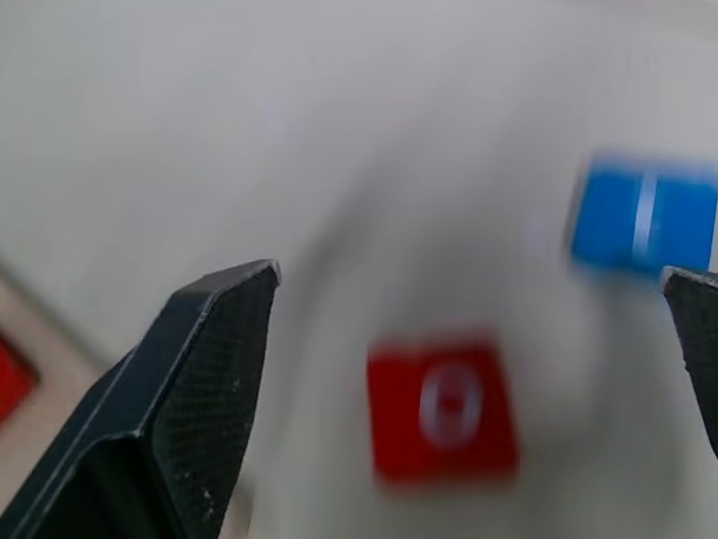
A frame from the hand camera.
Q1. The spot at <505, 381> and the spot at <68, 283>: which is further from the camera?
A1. The spot at <68, 283>

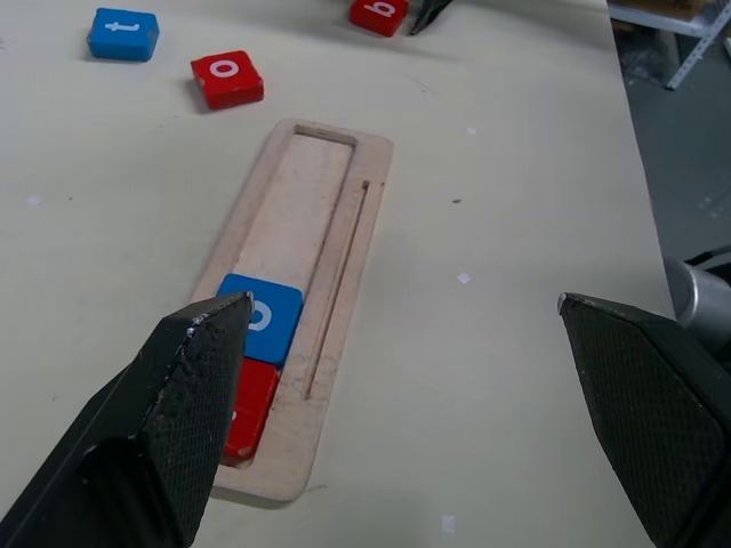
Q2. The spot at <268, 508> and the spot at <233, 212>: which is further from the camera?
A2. The spot at <233, 212>

